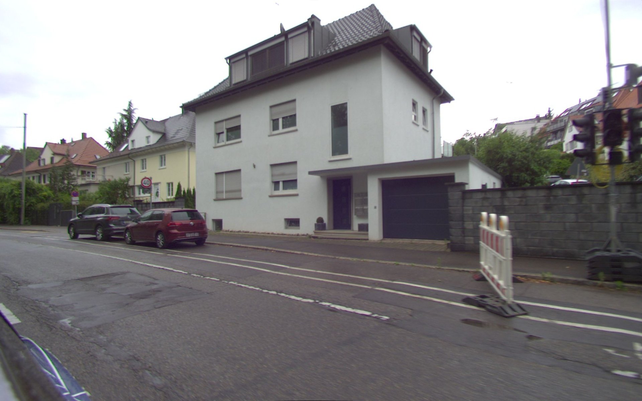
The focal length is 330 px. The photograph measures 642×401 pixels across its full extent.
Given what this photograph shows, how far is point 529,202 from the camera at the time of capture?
8144mm

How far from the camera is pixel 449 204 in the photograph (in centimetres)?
1108

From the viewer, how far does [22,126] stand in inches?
1157

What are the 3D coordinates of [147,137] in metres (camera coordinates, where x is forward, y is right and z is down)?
(36.38, -18.39, -6.60)

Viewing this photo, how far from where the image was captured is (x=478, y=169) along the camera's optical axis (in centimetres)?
1131

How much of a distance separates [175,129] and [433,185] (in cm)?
3166

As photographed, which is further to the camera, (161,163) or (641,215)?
(161,163)

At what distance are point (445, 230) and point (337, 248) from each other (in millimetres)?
3637

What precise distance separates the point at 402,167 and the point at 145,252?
30.0 feet

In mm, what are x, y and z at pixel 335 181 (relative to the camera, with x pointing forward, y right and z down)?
(14633, 877, -738)

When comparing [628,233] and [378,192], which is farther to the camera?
[378,192]

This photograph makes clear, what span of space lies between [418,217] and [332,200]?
416 centimetres

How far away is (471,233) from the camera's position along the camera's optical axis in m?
9.07

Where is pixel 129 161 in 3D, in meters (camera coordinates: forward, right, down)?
(37.16, -20.77, -4.06)

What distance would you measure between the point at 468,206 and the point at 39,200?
3642cm

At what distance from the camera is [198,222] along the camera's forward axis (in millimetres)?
12412

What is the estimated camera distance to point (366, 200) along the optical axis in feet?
43.8

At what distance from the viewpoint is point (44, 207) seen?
27986 mm

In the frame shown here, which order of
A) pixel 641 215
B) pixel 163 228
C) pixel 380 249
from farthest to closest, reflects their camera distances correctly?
pixel 163 228 → pixel 380 249 → pixel 641 215

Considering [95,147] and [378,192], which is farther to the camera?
[95,147]

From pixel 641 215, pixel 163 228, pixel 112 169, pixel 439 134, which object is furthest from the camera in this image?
pixel 112 169

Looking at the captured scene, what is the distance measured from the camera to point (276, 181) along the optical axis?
54.9 feet

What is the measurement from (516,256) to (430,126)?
48.0 ft
